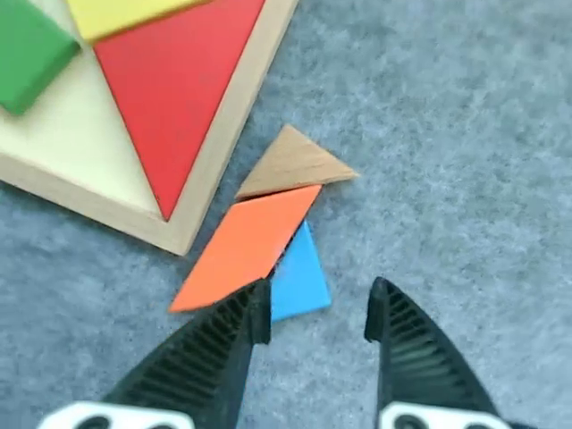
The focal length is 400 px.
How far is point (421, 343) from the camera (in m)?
0.096
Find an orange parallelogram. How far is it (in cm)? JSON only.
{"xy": [242, 246], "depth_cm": 14.8}
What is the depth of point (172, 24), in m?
0.145
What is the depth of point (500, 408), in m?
0.166
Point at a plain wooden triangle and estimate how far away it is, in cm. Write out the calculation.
Pixel: (290, 164)
Endpoints: (285, 125), (297, 188)
Size in the image = sqrt((297 - 285)^2 + (188 - 125)^2) = 64 px
Physical size ≈ 2.3 cm
Depth = focal length * physical size / size in the image = 400 * 2.3 / 64 = 14.4 cm
